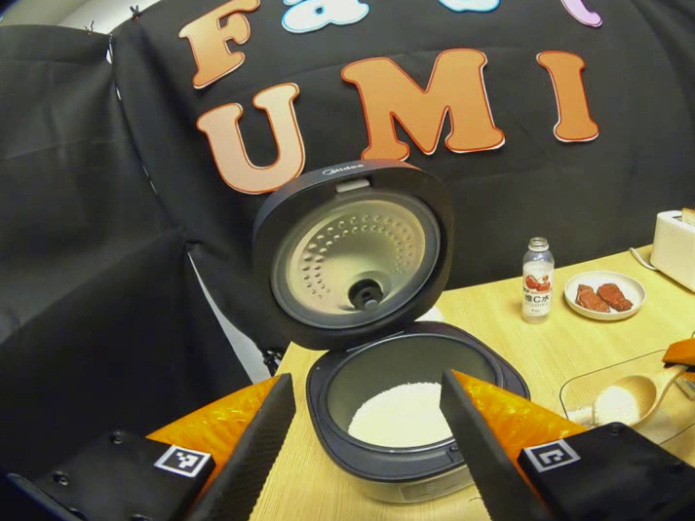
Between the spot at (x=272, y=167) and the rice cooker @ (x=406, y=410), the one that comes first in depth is the rice cooker @ (x=406, y=410).
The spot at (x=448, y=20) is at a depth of 19.9 inches.
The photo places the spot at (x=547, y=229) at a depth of 28.0 inches.
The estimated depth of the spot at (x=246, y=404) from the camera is 4.4 inches.
